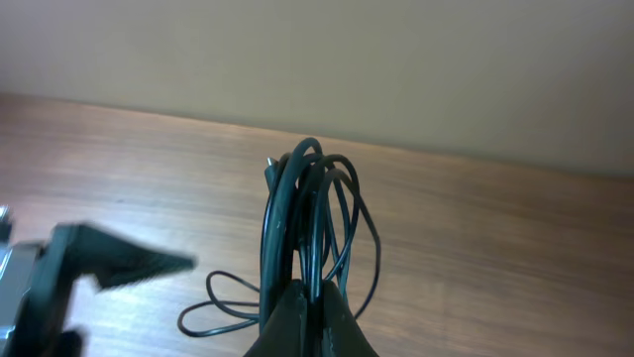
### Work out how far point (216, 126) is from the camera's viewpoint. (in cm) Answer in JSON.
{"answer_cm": 74.0}

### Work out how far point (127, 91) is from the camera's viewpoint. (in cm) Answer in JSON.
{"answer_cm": 73.6}

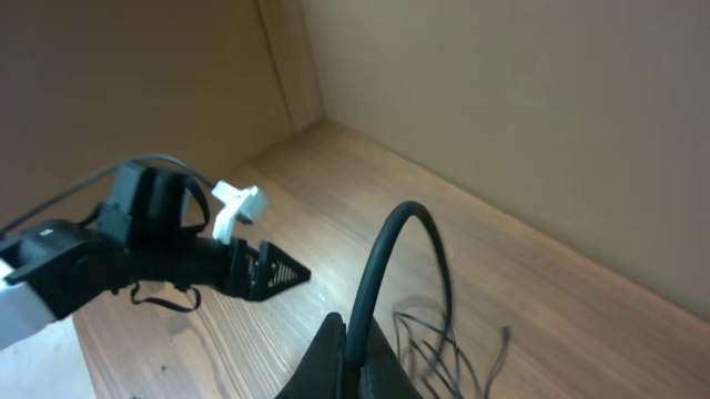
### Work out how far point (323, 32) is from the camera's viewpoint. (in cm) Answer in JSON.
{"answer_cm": 88.6}

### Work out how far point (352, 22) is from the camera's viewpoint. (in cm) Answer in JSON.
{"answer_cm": 79.0}

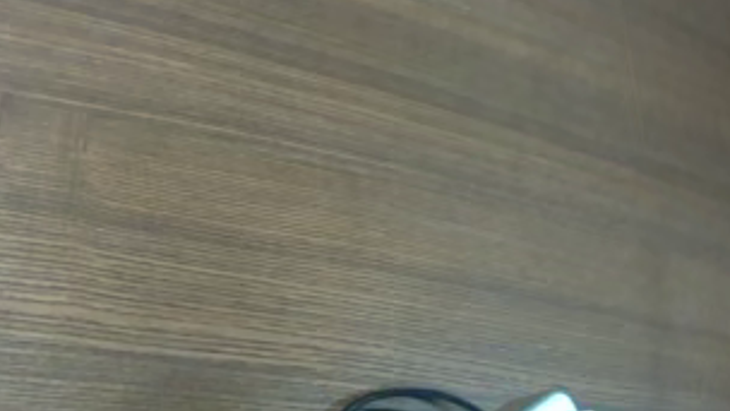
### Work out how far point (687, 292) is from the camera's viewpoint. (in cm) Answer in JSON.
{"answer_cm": 49.0}

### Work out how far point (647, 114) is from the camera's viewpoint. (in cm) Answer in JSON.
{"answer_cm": 53.1}

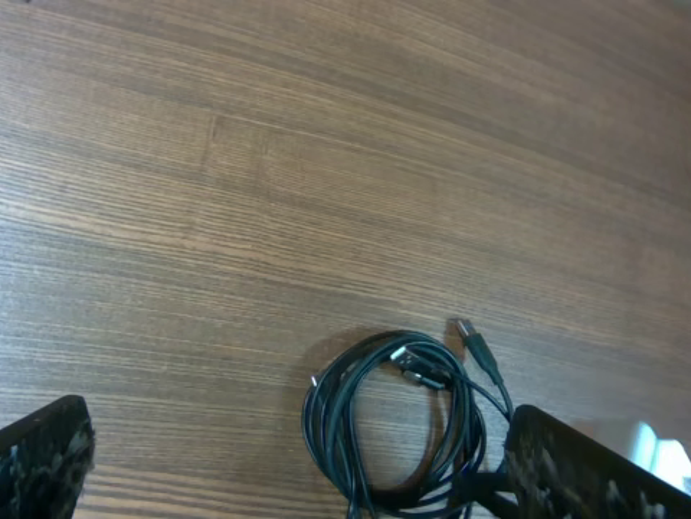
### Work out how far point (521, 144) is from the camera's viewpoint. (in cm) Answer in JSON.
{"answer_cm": 41.0}

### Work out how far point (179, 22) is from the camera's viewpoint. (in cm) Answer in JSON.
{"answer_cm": 31.0}

